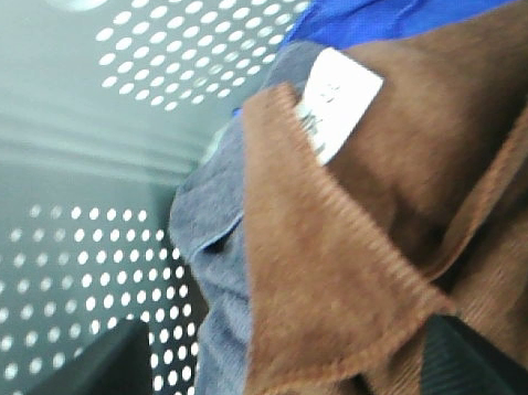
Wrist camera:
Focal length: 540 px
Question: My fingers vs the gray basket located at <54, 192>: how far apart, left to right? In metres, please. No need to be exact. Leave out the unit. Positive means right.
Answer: -0.10

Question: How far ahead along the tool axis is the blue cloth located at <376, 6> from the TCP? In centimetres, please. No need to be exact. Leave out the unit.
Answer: 16

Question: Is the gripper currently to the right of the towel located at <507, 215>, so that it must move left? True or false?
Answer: false

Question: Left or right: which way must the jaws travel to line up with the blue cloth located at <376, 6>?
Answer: right

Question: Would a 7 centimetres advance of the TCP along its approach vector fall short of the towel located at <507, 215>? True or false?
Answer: false

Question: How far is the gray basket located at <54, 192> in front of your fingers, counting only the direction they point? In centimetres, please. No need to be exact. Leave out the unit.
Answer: 13

